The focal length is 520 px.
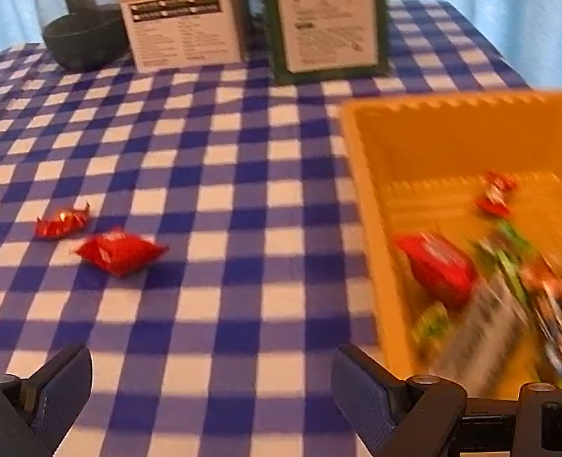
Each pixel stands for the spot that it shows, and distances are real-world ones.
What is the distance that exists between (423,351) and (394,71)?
0.363m

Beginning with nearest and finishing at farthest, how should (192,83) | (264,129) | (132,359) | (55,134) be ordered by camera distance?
(132,359) < (264,129) < (55,134) < (192,83)

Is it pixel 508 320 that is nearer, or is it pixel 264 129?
pixel 508 320

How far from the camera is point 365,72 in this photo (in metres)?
0.541

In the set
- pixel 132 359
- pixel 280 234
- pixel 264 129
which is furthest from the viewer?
pixel 264 129

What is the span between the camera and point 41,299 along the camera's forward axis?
35.6 centimetres

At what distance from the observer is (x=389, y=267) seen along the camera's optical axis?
268mm

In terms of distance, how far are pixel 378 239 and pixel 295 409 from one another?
10.3 centimetres

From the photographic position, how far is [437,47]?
0.592 metres

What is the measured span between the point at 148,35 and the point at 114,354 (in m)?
0.420

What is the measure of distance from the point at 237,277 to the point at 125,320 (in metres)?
0.081

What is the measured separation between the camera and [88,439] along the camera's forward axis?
0.273 m

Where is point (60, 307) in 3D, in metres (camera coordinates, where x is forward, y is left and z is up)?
(0.349, 0.154, -0.056)

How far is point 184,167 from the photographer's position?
45.3cm

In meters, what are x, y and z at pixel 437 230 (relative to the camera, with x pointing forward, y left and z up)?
(0.374, -0.114, -0.001)

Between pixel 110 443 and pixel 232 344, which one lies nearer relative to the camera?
pixel 110 443

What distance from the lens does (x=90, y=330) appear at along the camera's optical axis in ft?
1.092

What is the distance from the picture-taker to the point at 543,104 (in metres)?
0.381

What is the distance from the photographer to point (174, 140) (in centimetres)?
48.8

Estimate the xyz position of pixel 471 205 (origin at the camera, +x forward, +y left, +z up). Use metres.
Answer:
(0.388, -0.147, 0.017)

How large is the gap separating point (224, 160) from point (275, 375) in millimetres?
216

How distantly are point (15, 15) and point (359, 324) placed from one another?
104.5 cm

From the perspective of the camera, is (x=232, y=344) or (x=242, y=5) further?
(x=242, y=5)
